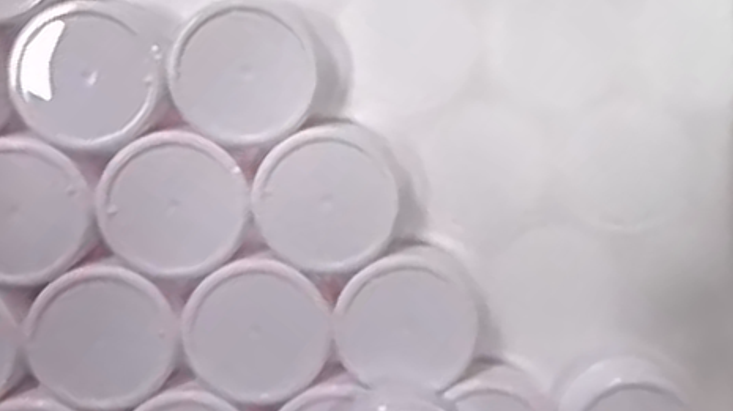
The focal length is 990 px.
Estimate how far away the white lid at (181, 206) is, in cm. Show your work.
Edge pixels: (95, 205), (249, 205)
Physical span ~ 8.0 cm
Span in the image = 249 - 95 = 154 px
Depth = focal length * physical span / span in the image = 990 * 8.0 / 154 = 51.4 cm
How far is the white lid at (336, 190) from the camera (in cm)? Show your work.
Edge pixels: (326, 123), (326, 277)
Physical span ~ 8.2 cm
Span in the image = 277 - 123 = 154 px
Depth = focal length * physical span / span in the image = 990 * 8.2 / 154 = 52.7 cm
